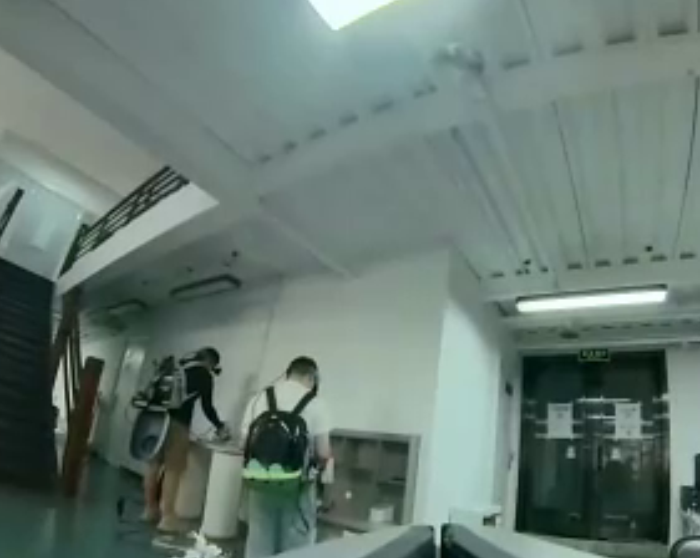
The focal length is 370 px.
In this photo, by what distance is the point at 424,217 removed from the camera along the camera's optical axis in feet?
9.827

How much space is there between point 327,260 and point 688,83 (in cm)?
286.5

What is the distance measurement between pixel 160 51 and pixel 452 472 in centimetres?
332.4

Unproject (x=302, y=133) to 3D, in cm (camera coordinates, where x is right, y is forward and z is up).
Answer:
(-31.4, 241.8, 92.2)

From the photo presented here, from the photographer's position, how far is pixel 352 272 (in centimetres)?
359.2

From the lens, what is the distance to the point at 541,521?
12.434 feet

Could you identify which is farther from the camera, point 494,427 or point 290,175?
point 494,427

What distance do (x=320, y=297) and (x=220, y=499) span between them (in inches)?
79.80

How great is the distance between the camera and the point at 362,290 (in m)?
3.468

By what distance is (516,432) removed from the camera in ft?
14.167

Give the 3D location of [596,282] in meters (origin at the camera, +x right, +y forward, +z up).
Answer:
(2.231, 2.992, 0.029)

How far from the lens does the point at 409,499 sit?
2.210 m

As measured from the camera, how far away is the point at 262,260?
4090 mm

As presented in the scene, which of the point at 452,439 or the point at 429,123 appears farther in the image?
the point at 452,439

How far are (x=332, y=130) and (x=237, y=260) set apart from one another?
2243 mm

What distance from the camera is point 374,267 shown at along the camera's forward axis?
3.512 metres

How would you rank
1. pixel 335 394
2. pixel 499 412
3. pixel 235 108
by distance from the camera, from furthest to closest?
pixel 499 412 > pixel 335 394 > pixel 235 108

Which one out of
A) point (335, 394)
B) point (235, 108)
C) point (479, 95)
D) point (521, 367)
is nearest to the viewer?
point (479, 95)

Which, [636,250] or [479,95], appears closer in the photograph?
[479,95]

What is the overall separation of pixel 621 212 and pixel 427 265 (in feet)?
5.306

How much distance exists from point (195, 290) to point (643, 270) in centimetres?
451.3

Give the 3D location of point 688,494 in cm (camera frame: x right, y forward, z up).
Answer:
(366.6, 264.6, -230.5)

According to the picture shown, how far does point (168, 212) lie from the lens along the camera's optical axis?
349.7cm
